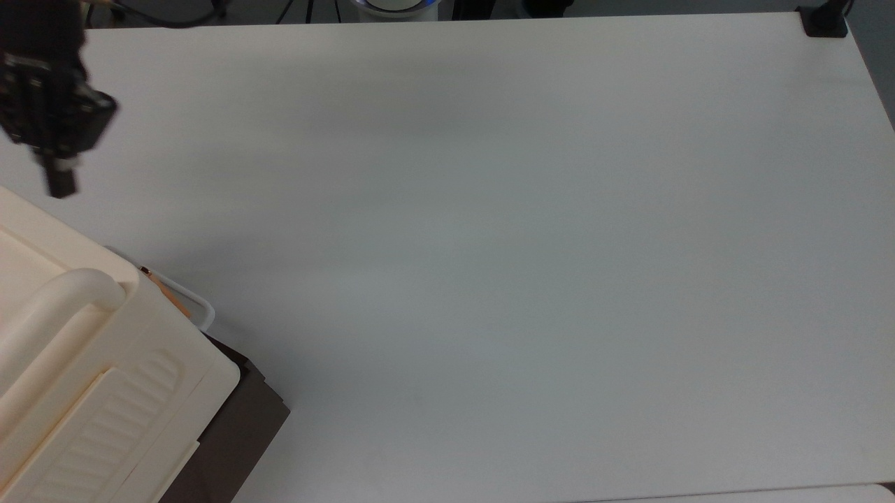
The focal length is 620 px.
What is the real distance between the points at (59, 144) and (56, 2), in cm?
11.3
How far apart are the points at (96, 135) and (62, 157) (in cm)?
3.5
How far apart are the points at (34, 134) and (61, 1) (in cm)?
11.5
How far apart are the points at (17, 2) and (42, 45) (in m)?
0.031
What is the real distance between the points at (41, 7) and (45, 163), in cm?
13.4
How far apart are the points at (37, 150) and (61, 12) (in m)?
0.121
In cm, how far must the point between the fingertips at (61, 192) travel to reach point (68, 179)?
2.1
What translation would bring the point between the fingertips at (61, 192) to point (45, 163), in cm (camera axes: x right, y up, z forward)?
0.0, 2.2, -2.1
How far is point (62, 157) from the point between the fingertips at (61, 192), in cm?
3.9
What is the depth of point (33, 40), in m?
0.465
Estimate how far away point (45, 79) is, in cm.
49.2
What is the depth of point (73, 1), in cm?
48.2
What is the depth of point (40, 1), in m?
0.460
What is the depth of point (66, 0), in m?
0.476
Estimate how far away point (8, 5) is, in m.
0.450
